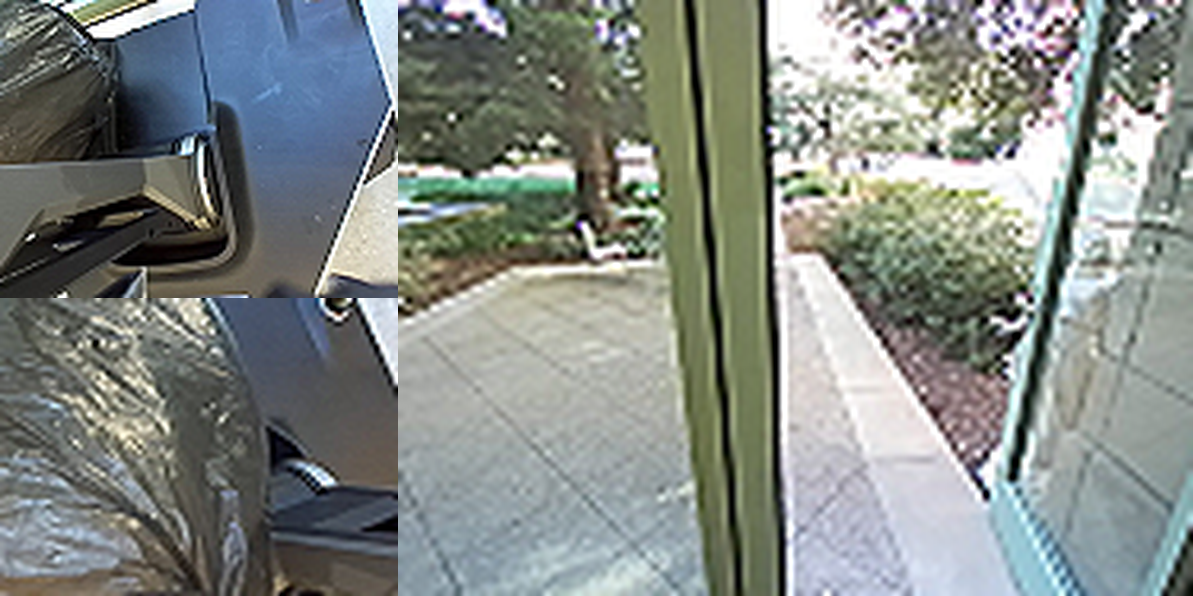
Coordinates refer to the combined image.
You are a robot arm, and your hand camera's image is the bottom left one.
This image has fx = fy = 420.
| the trash bag at (29, 447) distance from lens | 12.6 cm |
| depth to the jointed bar at (395, 552) | 19.0 cm |
| the point at (286, 304) depth value | 57.8 cm |
| the point at (71, 419) distance to camera | 13.3 cm |
| distance from camera to the point at (107, 483) | 12.4 cm |
| the trash bag at (29, 447) to the jointed bar at (395, 552) dist | 15.6 cm |
| direct distance the point at (125, 515)–the point at (84, 460) | 2.2 cm |
